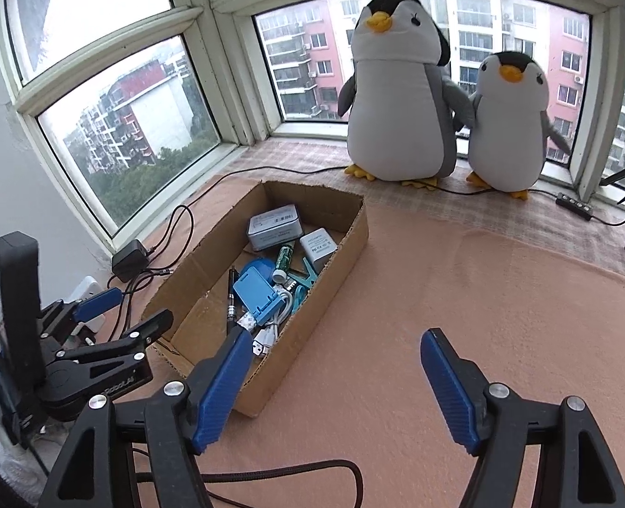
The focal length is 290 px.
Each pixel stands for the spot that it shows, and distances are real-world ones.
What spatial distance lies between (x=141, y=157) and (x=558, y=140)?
0.741 meters

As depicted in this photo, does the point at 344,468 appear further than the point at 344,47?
No

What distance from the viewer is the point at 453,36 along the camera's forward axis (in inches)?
12.52

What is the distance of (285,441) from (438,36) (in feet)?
1.629

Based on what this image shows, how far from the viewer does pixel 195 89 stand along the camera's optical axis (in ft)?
1.787

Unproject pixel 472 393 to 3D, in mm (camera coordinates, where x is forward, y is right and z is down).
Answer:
(66, 46, 41)

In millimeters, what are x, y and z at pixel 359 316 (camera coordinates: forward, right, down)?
(295, 49, 66)

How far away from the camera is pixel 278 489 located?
0.192 meters

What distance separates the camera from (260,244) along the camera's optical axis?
1.151 feet

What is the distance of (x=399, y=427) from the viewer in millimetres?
209

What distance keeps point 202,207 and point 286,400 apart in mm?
398

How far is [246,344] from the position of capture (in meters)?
0.103

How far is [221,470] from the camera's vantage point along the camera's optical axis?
209 mm

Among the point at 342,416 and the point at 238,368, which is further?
the point at 342,416

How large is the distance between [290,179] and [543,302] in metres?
0.445

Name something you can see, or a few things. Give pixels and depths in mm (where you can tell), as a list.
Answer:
- blue phone stand (254, 294): 315 mm
- white charger (318, 245): 334 mm
- cardboard box (347, 255): 305 mm
- grey tin (274, 228): 345 mm
- black pen (230, 301): 326 mm
- white cable (271, 333)

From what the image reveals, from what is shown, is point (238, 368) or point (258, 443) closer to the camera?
point (238, 368)

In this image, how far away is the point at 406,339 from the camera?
0.867ft
